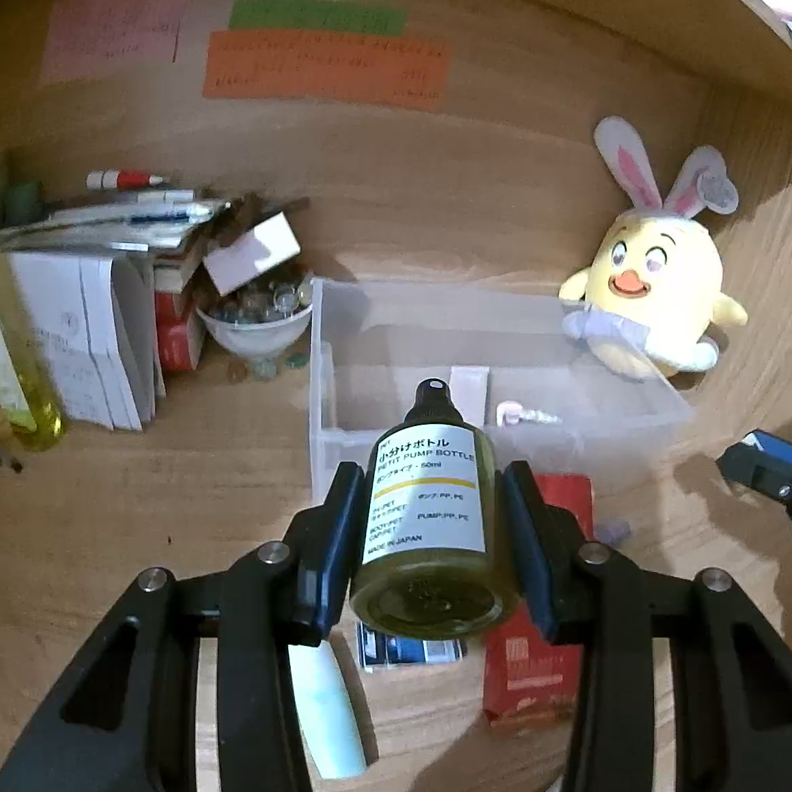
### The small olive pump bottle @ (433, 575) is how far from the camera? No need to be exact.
8 cm

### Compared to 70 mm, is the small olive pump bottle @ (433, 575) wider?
Nope

